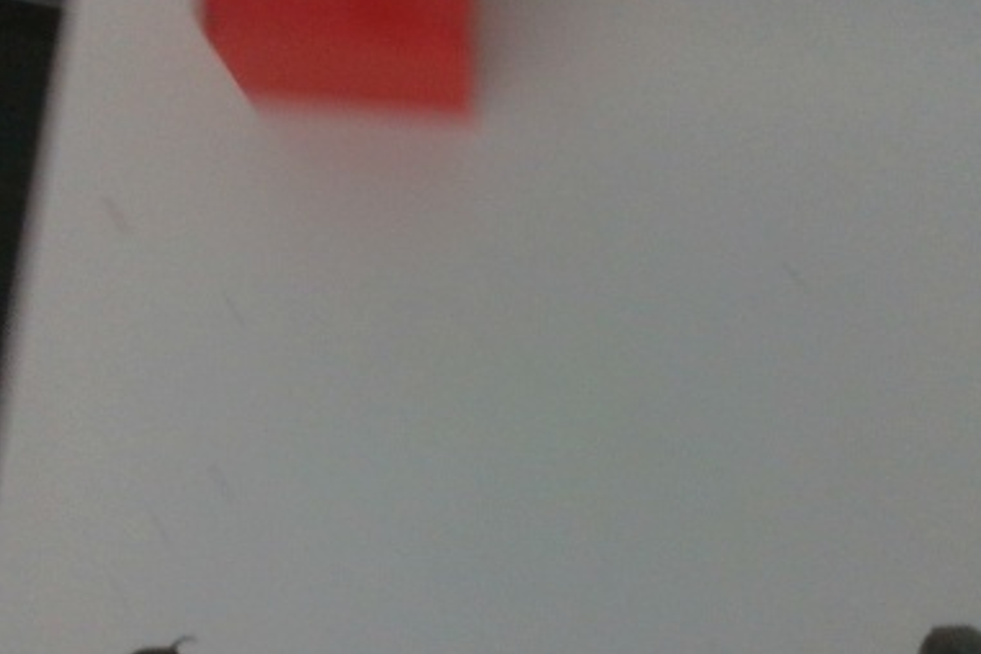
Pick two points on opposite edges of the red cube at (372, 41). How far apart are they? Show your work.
Real size ≈ 5.4 cm
Endpoints: (207, 41), (477, 41)
Size in the image = 477 − 207 = 270 px
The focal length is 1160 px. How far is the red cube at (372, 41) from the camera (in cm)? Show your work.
Depth = focal length × real size / size in the image = 1160 × 5.4 / 270 = 23.2 cm
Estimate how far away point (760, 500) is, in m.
0.27
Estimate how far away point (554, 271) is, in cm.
27.3
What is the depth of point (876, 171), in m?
0.28
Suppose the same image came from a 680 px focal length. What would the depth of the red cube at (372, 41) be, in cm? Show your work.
Depth = focal length × real size / size in the image = 680 × 5.4 / 270 = 13.6 cm
